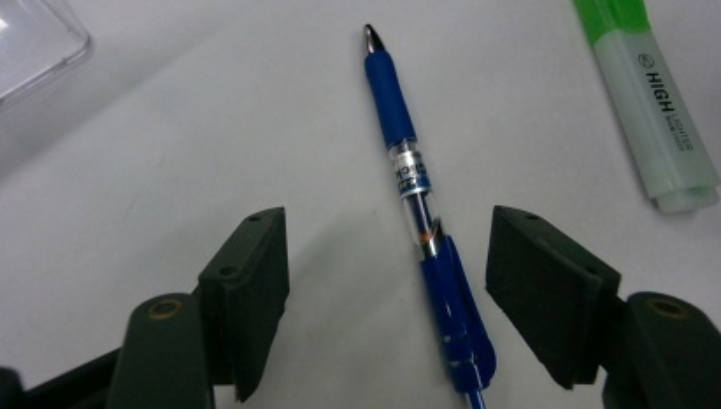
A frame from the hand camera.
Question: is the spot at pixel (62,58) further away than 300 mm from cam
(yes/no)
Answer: No

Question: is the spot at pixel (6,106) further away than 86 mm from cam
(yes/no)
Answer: Yes

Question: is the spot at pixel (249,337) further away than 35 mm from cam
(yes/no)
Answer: Yes

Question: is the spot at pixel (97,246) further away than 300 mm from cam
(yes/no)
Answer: No

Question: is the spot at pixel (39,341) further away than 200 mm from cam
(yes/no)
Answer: No

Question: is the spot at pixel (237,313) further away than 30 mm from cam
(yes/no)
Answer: Yes

